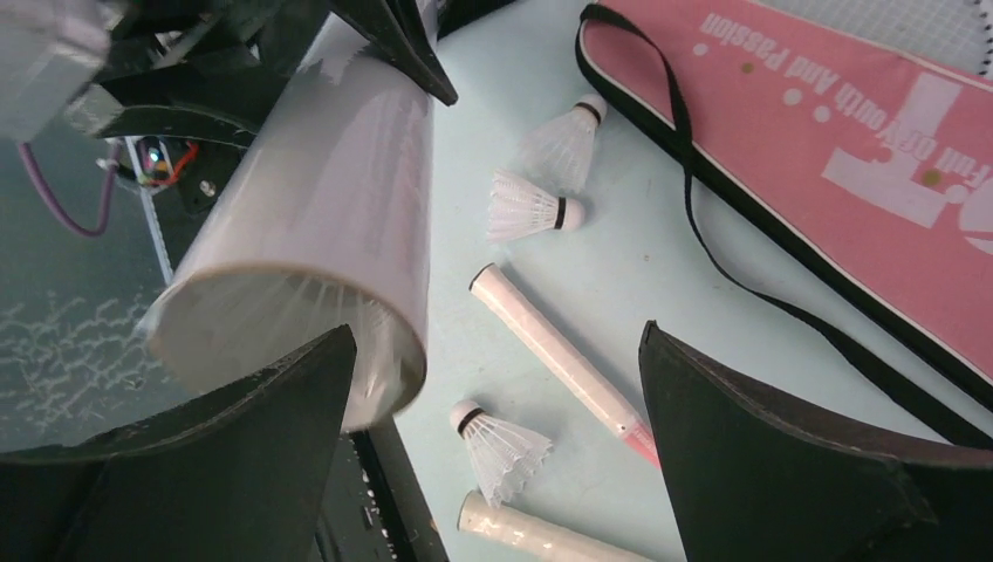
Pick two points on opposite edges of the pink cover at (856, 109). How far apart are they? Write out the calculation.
Actual size: about 14.2 cm
Edges: (777, 213), (900, 54)
Size in pixels = sqrt((900 - 777)^2 + (213 - 54)^2) = 201 px
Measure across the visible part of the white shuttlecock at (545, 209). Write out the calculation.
Actual size: about 7.7 cm
Edges: (491, 205), (583, 213)
Size in pixels = sqrt((583 - 491)^2 + (213 - 205)^2) = 92 px
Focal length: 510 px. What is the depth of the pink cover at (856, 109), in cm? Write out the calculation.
Depth = focal length * actual size / size in pixels = 510 * 14.2 / 201 = 36.0 cm
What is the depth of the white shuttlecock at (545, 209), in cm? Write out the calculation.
Depth = focal length * actual size / size in pixels = 510 * 7.7 / 92 = 42.7 cm
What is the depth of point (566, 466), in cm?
39.2
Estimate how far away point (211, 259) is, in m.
0.112
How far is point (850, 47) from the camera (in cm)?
36.4
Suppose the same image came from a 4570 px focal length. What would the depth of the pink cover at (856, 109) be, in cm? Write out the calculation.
Depth = focal length * actual size / size in pixels = 4570 * 14.2 / 201 = 322.9 cm
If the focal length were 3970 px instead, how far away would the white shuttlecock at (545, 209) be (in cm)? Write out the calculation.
Depth = focal length * actual size / size in pixels = 3970 * 7.7 / 92 = 332.3 cm
